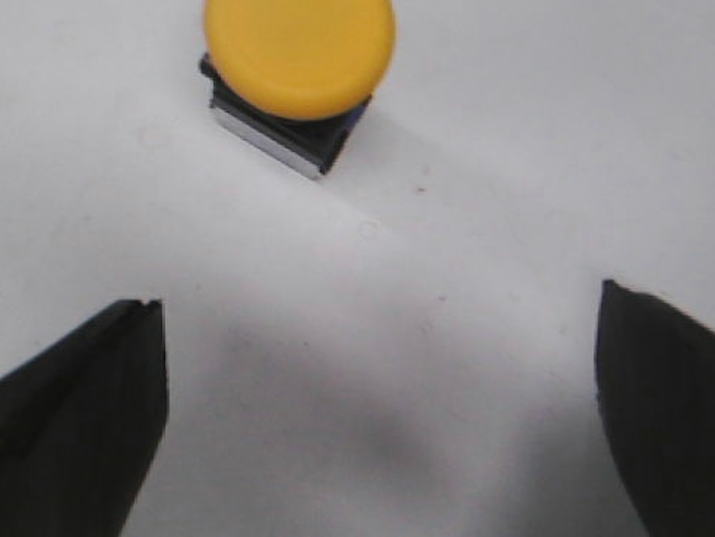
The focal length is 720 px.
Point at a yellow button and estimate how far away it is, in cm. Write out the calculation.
Location: (300, 28)
Opposite edges: (205, 25), (394, 25)
Apparent size = 394 − 205 = 189 px
Physical size ≈ 3.8 cm
Distance = focal length × physical size / apparent size = 720 × 3.8 / 189 = 14.5 cm
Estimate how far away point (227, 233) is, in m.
0.208
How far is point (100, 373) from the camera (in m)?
0.088
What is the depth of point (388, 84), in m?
0.223
